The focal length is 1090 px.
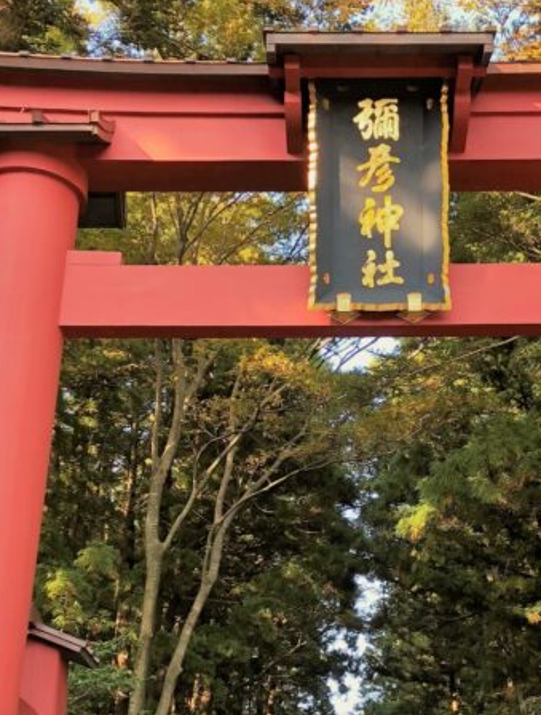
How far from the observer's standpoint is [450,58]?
6330 millimetres

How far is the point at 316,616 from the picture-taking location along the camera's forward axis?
65.8ft

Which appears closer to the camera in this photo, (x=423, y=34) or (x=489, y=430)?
(x=423, y=34)

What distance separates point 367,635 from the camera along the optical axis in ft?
74.7

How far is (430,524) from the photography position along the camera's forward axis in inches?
583

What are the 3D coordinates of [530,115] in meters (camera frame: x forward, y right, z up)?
(6.73, 1.58, 1.45)

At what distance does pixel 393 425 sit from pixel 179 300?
8.39 m

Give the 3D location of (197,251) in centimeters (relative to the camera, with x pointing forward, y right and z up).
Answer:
(1382, -89, 128)

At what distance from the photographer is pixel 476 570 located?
1722cm

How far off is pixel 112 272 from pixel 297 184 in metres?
1.38

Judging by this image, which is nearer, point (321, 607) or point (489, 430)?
point (489, 430)

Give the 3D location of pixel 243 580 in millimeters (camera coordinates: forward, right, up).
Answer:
(19554, -498, -4073)

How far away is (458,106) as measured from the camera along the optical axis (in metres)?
6.44

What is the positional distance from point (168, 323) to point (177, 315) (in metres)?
0.07

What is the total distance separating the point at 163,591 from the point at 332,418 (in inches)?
199

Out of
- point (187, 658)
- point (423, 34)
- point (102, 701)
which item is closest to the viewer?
point (423, 34)

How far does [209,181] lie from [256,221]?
740 centimetres

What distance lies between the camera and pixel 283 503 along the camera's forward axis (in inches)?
754

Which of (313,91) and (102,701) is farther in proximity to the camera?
(102,701)

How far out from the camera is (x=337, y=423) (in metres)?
15.3

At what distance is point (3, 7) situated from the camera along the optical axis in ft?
36.3

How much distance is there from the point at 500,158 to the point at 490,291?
89 cm

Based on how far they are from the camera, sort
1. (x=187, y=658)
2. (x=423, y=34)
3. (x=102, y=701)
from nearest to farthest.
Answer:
(x=423, y=34) → (x=102, y=701) → (x=187, y=658)
